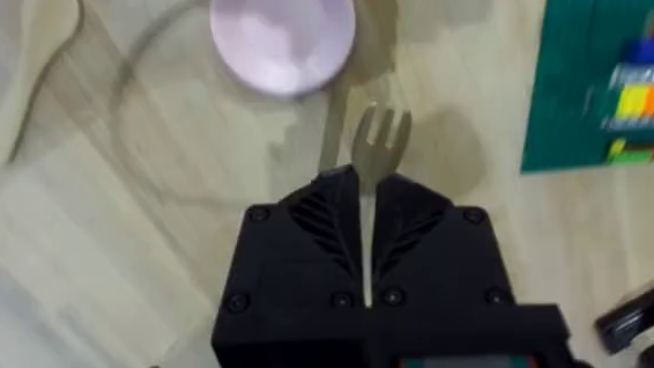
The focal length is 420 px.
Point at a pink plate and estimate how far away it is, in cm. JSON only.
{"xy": [284, 21], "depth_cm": 24.1}
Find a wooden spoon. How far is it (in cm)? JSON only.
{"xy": [30, 53], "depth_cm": 22.7}
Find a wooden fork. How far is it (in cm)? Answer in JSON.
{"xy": [380, 139], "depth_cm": 19.5}
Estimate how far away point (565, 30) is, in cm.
27.9
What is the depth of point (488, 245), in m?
0.143
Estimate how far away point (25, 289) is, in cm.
27.8
